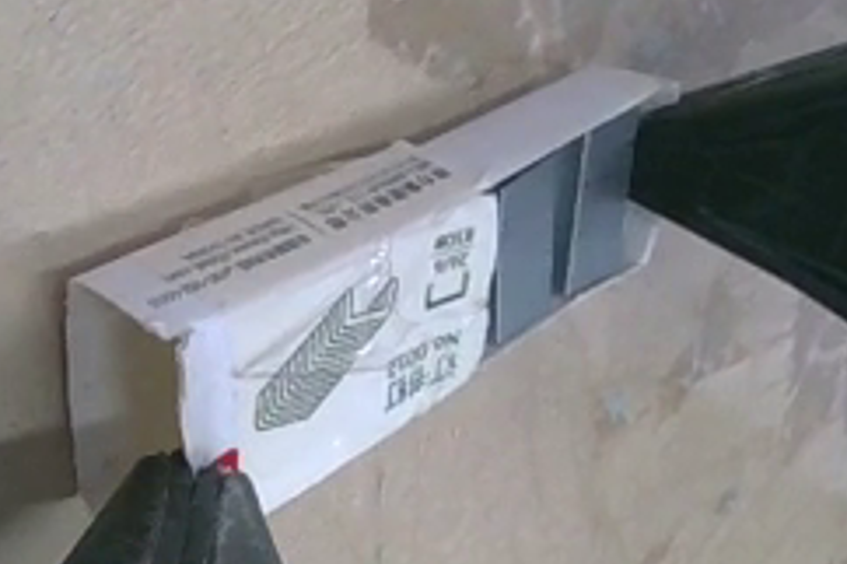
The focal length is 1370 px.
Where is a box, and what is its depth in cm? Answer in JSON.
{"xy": [320, 313], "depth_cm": 14.9}
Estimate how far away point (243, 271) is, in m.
0.146
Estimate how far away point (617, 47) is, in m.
0.215
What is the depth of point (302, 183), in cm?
16.4
